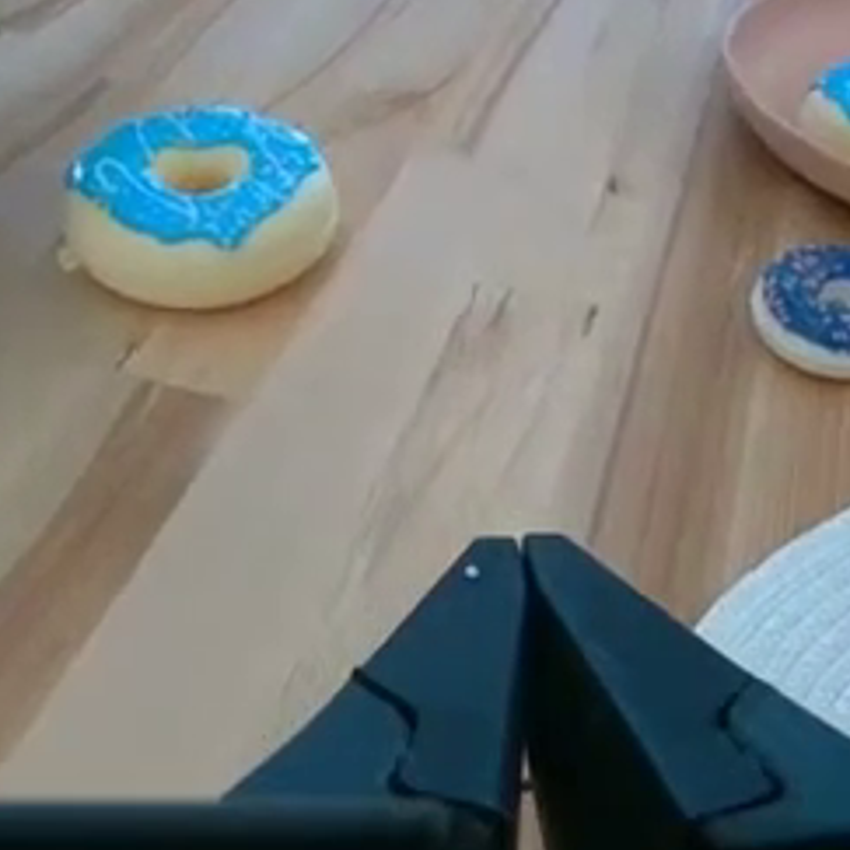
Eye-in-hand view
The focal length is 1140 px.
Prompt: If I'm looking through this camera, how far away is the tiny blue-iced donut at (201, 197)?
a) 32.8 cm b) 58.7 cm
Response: a)

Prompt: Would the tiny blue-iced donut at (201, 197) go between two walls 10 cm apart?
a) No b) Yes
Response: b)

